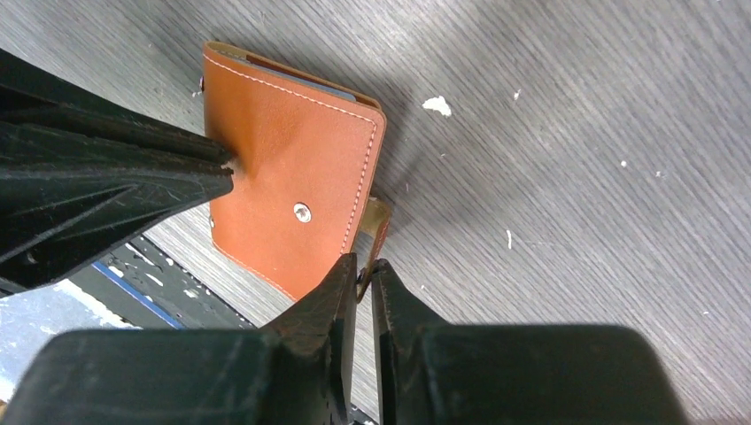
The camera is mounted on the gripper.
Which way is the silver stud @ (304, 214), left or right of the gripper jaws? The answer is left.
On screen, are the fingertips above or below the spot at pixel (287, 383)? In the picture, the fingertips are above the spot at pixel (287, 383).
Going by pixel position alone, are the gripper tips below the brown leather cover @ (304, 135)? Yes.
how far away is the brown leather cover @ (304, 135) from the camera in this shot Estimated at 5.5 inches.
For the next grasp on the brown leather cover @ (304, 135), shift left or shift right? My answer: left.
